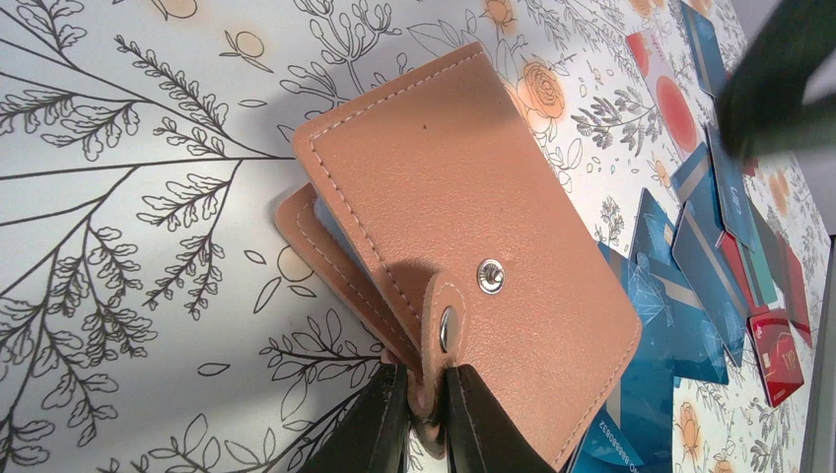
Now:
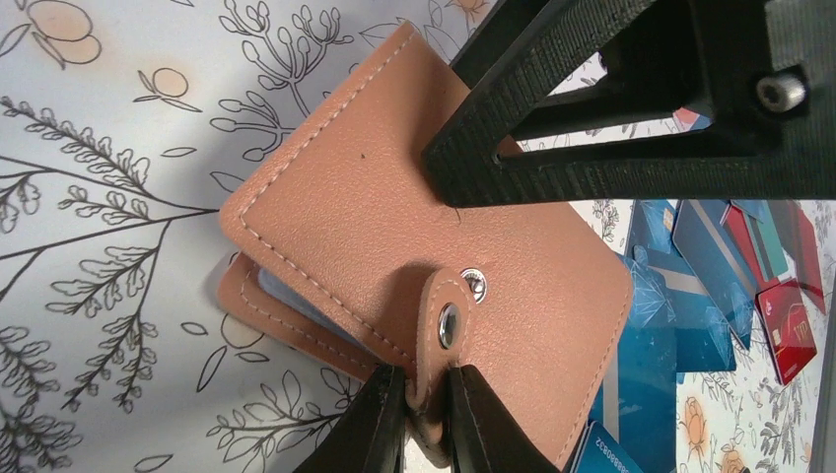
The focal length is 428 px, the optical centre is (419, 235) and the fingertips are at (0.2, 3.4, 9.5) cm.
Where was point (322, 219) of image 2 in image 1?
[378, 166]
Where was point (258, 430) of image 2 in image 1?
[303, 357]
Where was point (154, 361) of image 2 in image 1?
[220, 279]
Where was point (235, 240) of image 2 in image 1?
[302, 161]
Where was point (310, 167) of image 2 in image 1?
[377, 120]
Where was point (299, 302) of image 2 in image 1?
[346, 239]
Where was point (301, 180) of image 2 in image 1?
[368, 128]
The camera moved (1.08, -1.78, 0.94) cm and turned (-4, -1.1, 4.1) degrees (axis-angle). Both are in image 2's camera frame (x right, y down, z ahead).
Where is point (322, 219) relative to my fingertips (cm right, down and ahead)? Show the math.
In image 1: (378, 166)
Lens distortion: small
Without the rotation = (378, 166) rotated by (4, 1.1, -4.1) degrees = (380, 138)
Shift in y = 138 − 219 = -81 px
Pixels from centre = 138 − 235 = -97 px
Depth = (focal length × move down − pixels from centre × move ahead) / shift = (428 × (-1.78) − (-97) × 0.94) / (-81) = (-761.84 − (-91.18)) / (-81) = -670.66 / (-81) = 8.3 cm
Right of the camera = (x − centre x) × depth / focal length = (322 − 419) × 8.3 / 428 = -1.9 cm
Down from the camera = (y − centre y) × depth / focal length = (219 − 235) × 8.3 / 428 = -0.3 cm
Offset = (right, down, depth) − fingertips = (-1.9, -0.3, 8.3) − (0.2, 3.4, 9.5) = (-2.1, -3.7, -1.2) cm
Would the fingertips close on that exact spot? no
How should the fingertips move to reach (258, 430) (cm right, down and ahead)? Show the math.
In image 1: (303, 357)
Lens distortion: small
Without the rotation = (303, 357) rotated by (4, 1.1, -4.1) degrees = (321, 332)
Shift in y = 332 − 430 = -98 px
Pixels from centre = 332 − 235 = 97 px
Depth = (focal length × move down − pixels from centre × move ahead) / shift = (428 × (-1.78) − 97 × 0.94) / (-98) = (-761.84 − 91.18) / (-98) = -853.02 / (-98) = 8.7 cm
Right of the camera = (x − centre x) × depth / focal length = (258 − 419) × 8.7 / 428 = -3.3 cm
Down from the camera = (y − centre y) × depth / focal length = (430 − 235) × 8.7 / 428 = 4.0 cm
Offset = (right, down, depth) − fingertips = (-3.3, 4.0, 8.7) − (0.2, 3.4, 9.5) = (-3.5, 0.6, -0.8) cm
Would the fingertips close on that exact spot? maybe
